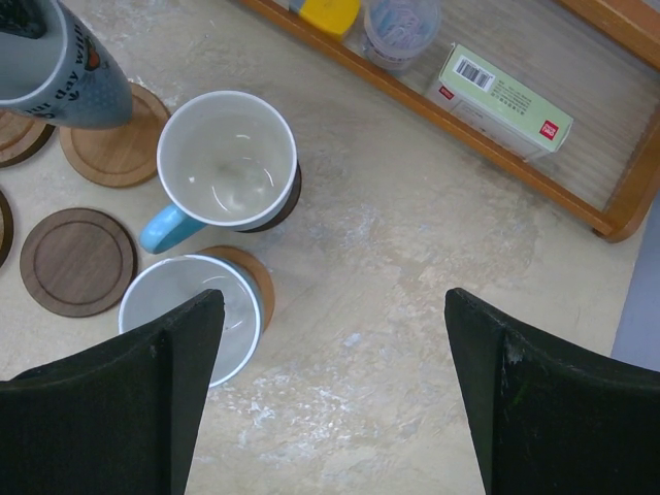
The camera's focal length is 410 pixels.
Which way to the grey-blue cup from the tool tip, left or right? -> left
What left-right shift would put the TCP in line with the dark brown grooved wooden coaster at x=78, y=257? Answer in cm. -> left: 21.0
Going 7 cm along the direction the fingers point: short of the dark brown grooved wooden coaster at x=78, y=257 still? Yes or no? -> Yes
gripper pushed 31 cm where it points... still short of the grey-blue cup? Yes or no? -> No
